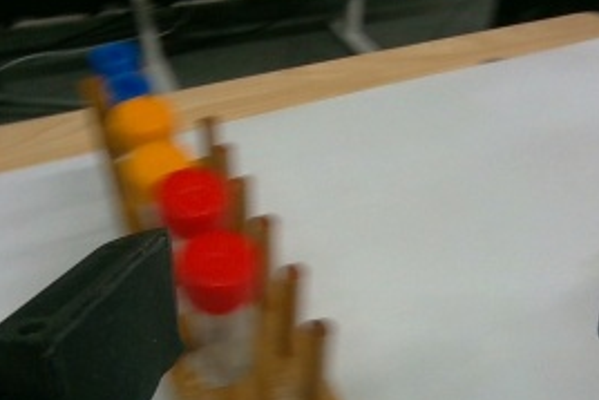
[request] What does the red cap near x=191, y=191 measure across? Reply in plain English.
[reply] Edge to edge, the red cap near x=191, y=191 spans 1.8 centimeters.
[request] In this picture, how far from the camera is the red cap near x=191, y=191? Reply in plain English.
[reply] The red cap near x=191, y=191 has a depth from the camera of 14.3 centimeters.
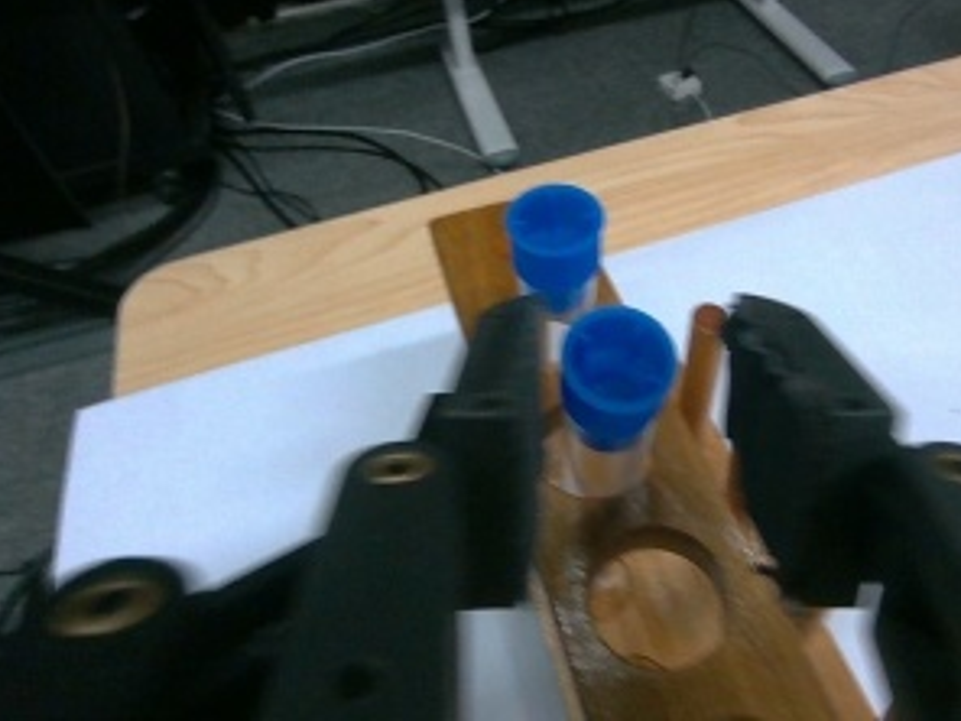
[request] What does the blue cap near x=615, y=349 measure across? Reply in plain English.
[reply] Edge to edge, the blue cap near x=615, y=349 spans 1.2 centimeters.
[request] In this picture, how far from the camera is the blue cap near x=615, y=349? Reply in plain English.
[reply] The blue cap near x=615, y=349 has a depth from the camera of 8.4 centimeters.
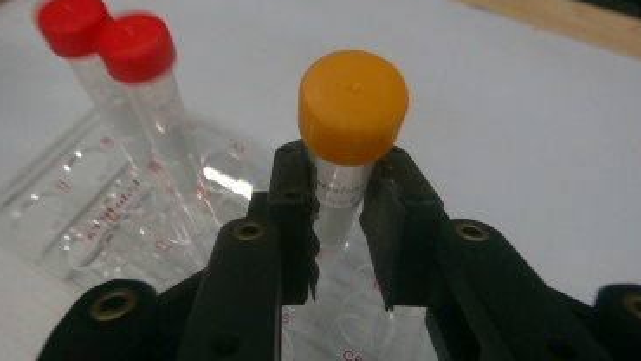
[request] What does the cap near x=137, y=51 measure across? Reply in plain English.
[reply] Edge to edge, the cap near x=137, y=51 spans 2.0 centimeters.
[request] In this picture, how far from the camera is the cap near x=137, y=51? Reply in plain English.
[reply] The cap near x=137, y=51 has a depth from the camera of 10.4 centimeters.
